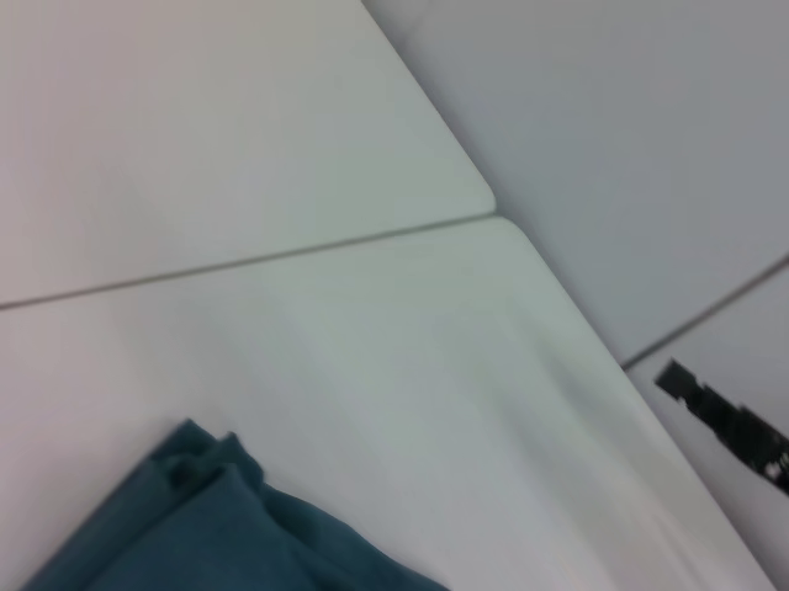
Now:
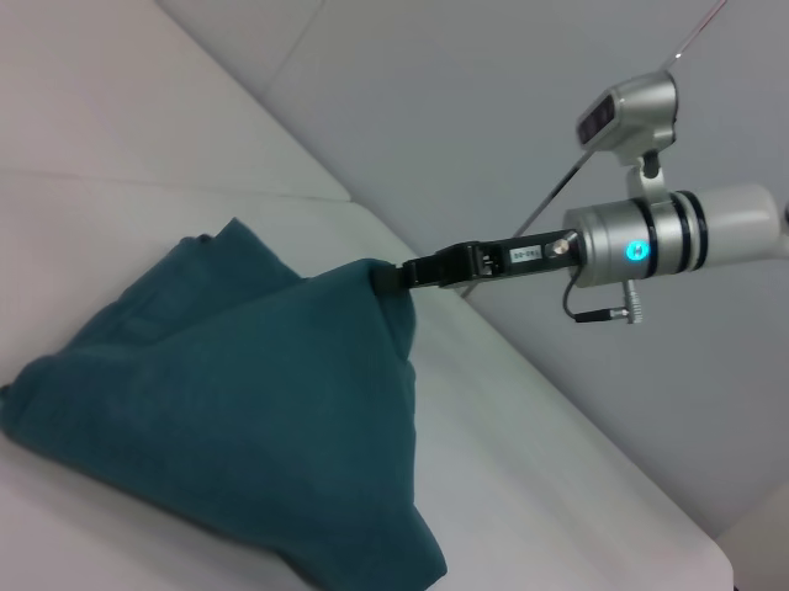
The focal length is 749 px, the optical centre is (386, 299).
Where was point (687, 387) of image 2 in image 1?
out of view
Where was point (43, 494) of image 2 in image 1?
out of view
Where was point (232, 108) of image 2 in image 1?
[352, 80]
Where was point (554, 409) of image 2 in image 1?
[718, 573]
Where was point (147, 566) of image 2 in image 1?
out of view
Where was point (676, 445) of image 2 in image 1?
out of view
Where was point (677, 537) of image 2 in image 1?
out of view
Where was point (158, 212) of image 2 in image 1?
[150, 348]
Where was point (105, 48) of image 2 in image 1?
[177, 16]
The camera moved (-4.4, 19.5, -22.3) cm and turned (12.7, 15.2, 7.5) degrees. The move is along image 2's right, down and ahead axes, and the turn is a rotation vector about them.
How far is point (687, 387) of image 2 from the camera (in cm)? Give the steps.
In image 1: out of view, so can't triangulate
Depth by eye ~ 79.2 cm
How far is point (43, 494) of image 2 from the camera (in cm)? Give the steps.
In image 1: out of view, so can't triangulate
Depth by eye ~ 30.4 cm
